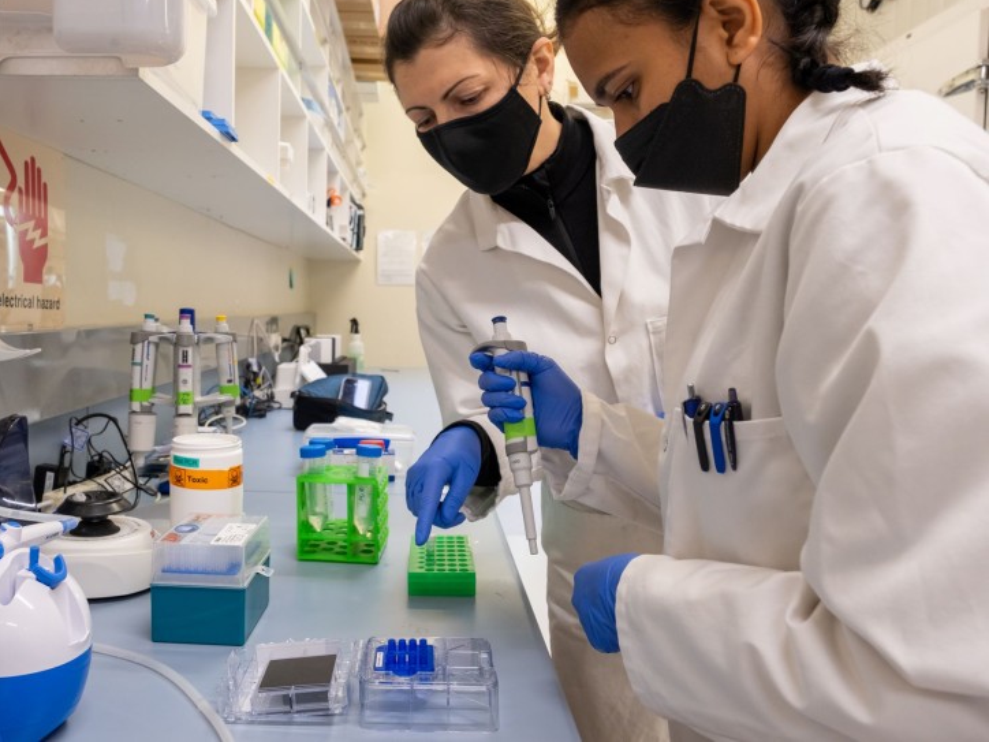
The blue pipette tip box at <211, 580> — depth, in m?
0.869 m from the camera.

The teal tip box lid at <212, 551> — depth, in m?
0.876 m from the camera.

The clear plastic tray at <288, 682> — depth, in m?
0.766 m from the camera.

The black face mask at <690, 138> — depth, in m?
0.819 m from the camera.

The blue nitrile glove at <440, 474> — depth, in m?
1.079 m from the camera.

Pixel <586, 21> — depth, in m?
0.825 m from the camera.

